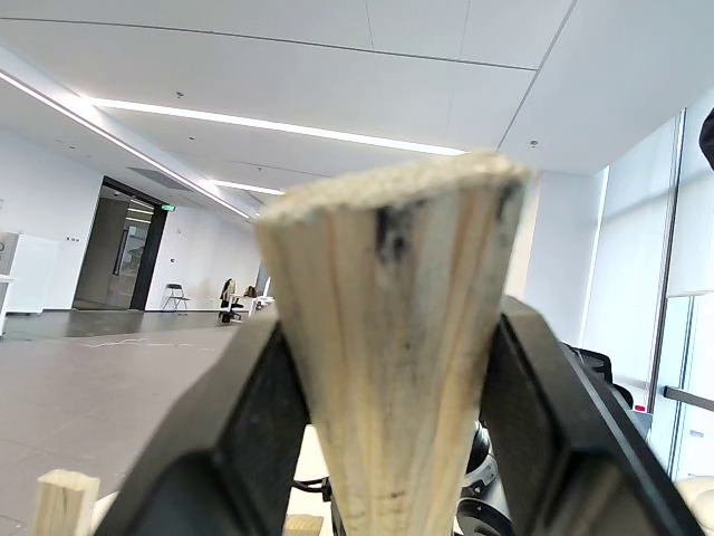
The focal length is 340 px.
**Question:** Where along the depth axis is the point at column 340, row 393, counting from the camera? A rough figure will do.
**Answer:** Roughly 72 millimetres

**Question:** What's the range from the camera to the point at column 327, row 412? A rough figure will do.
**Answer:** Roughly 75 millimetres

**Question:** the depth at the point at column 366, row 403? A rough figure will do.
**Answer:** Roughly 72 millimetres

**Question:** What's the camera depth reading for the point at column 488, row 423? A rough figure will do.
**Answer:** Roughly 80 millimetres

